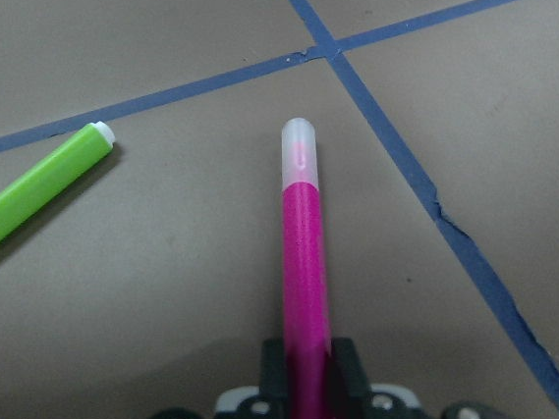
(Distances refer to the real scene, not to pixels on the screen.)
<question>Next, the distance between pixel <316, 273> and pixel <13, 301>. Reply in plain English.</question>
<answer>Looks like 12.1 centimeters.</answer>
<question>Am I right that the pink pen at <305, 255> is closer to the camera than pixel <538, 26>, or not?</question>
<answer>Yep.</answer>
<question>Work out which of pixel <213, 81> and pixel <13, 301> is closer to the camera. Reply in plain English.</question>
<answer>Pixel <13, 301> is closer.</answer>
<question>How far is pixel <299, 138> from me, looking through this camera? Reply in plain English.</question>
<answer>It's 20.1 centimeters away.</answer>
